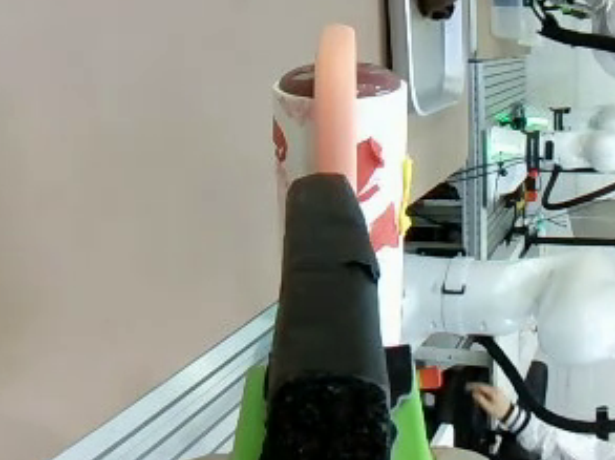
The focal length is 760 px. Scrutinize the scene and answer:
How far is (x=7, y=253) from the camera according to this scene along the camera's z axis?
338 millimetres

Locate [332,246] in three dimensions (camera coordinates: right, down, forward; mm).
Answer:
(5, 4, 160)

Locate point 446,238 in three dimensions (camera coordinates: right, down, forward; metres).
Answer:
(0.442, 0.030, 2.405)

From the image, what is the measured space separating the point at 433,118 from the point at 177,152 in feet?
1.98

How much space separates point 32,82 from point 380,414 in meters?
0.28

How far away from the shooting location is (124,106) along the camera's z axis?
0.41 m

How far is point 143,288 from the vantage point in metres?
0.44

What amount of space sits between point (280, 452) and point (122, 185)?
31.9 centimetres

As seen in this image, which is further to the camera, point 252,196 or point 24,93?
point 252,196

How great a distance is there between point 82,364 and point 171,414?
0.364 ft

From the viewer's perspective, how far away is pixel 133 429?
0.45m

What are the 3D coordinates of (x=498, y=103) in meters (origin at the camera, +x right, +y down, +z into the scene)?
(0.637, -0.410, 2.452)

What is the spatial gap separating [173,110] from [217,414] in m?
0.23

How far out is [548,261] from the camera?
43.13 inches

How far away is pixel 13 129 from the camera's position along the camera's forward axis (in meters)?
0.34

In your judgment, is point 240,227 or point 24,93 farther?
point 240,227

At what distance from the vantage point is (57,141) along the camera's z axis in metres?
0.36

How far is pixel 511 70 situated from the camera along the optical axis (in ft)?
8.74

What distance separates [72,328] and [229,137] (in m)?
0.19

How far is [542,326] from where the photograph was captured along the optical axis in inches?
39.27
